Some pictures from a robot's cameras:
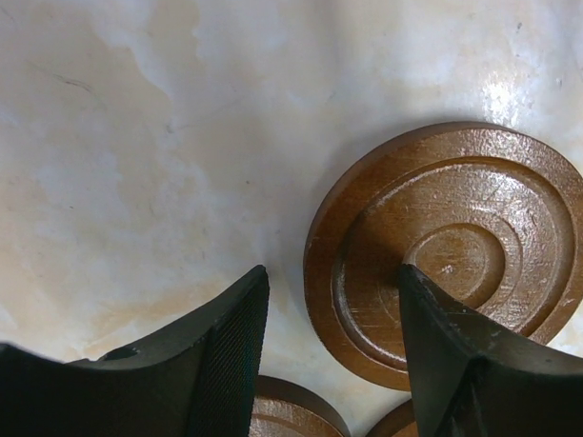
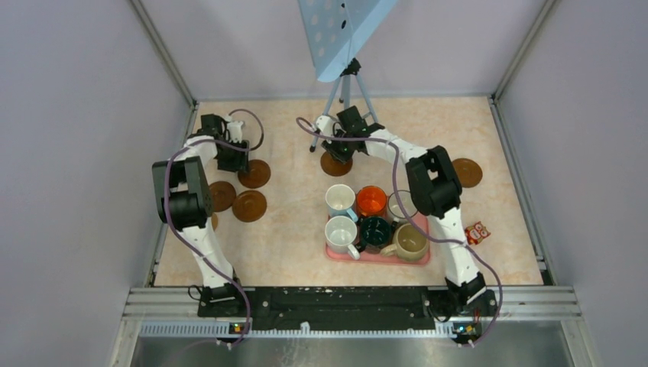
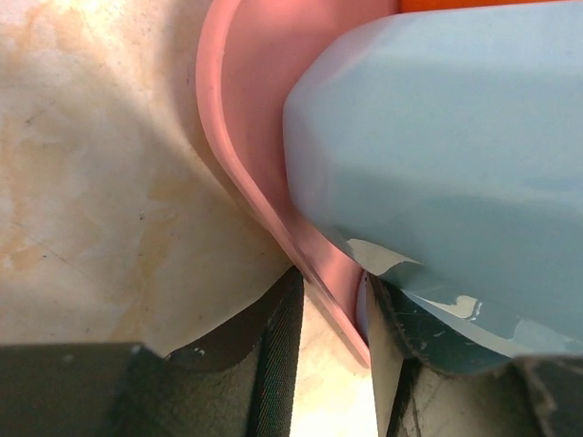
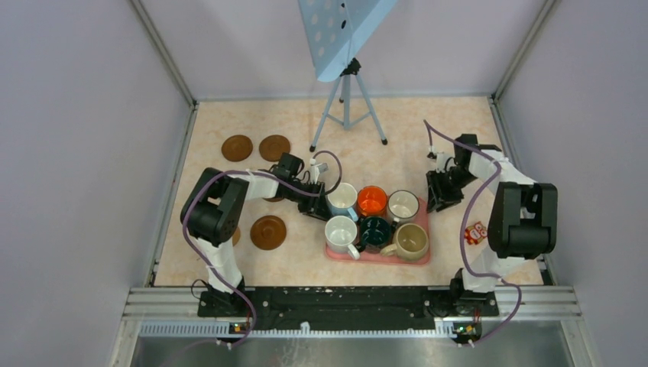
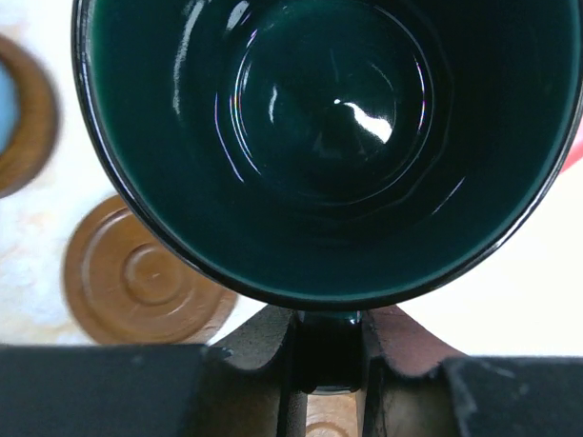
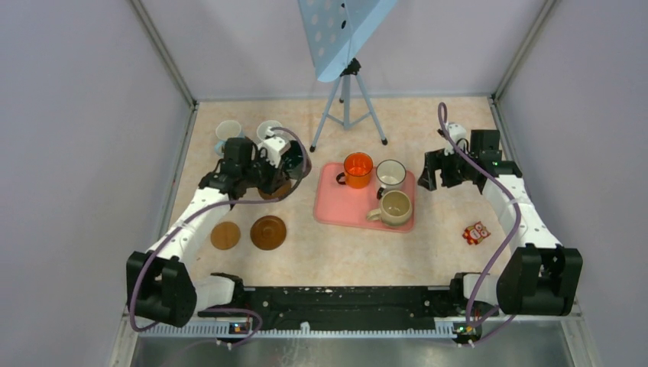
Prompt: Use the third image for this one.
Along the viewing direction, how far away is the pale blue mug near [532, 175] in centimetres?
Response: 7.8

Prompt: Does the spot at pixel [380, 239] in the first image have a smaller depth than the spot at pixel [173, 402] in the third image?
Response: No

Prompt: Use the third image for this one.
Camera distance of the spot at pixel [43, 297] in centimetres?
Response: 9.4

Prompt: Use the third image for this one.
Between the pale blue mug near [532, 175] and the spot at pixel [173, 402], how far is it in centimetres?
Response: 7.5

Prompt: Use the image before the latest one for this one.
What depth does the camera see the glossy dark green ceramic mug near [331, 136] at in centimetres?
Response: 13.5

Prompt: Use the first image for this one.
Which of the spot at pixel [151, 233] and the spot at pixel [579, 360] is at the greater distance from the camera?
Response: spot at pixel [151, 233]

